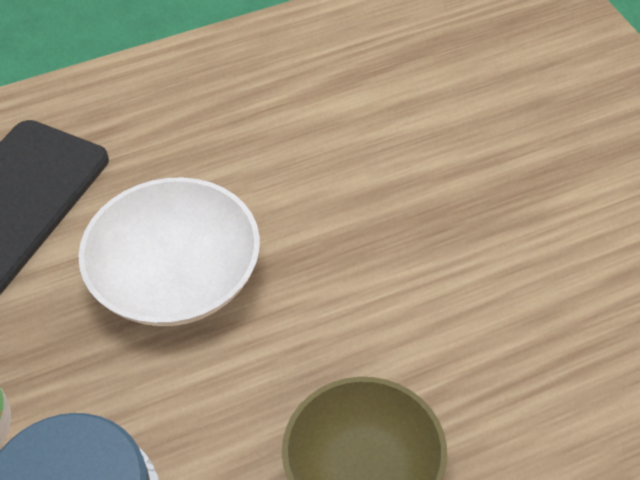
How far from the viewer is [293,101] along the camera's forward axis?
2.217 ft

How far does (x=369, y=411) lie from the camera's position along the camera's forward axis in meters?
0.525

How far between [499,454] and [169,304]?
0.653ft

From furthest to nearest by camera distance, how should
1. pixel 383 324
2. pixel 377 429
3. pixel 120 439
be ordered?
pixel 383 324 → pixel 377 429 → pixel 120 439

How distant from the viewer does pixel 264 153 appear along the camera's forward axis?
2.127 feet

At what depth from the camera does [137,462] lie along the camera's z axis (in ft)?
1.221

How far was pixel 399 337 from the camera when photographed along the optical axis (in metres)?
0.563

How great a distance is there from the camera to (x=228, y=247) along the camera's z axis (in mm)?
593

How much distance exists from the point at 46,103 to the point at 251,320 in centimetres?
22.6

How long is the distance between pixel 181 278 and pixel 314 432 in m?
0.128

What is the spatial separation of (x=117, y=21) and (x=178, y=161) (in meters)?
1.106

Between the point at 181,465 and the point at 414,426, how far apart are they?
0.121 m

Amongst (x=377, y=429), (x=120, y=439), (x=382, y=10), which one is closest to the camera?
(x=120, y=439)

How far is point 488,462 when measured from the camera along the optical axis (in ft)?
1.696

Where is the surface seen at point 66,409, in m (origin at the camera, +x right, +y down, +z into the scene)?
(-0.135, 0.090, 0.540)

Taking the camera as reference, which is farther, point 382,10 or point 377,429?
point 382,10

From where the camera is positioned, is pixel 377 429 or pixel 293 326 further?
pixel 293 326

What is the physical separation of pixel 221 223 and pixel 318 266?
62mm

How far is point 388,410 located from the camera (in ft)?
1.713

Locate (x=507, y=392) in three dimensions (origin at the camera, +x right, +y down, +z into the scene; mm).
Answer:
(100, 81, 541)

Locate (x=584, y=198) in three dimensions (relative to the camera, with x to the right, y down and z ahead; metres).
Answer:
(0.161, -0.025, 0.620)

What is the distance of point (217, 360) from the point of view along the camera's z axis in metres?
0.557
